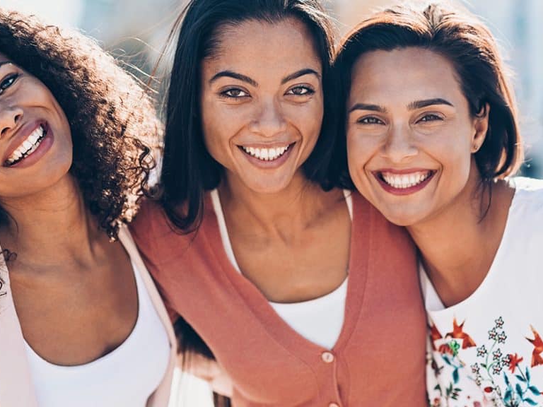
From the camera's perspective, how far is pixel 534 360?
2457mm

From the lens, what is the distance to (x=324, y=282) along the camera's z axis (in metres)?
2.74

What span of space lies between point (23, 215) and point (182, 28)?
814mm

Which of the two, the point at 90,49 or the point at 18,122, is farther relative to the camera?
the point at 90,49

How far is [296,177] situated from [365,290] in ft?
1.60

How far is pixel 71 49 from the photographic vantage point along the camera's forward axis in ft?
8.58

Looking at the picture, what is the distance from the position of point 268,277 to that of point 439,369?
652 mm

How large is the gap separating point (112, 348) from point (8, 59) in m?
0.96

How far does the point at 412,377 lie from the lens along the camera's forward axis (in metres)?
2.68

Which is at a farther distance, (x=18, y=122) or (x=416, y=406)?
(x=416, y=406)

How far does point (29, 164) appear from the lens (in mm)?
2323

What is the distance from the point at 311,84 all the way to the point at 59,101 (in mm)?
823

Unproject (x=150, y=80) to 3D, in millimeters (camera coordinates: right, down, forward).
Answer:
(-431, -441, 2845)

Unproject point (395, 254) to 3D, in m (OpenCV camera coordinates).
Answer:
(0.43, 0.18, 2.75)

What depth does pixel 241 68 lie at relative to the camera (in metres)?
2.54

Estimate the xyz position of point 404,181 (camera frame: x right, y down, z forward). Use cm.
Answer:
(42, -7, 254)

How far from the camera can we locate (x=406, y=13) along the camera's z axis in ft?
8.53

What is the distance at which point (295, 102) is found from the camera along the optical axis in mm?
2585

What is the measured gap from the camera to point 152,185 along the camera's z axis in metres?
2.90

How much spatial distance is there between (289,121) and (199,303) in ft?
2.27
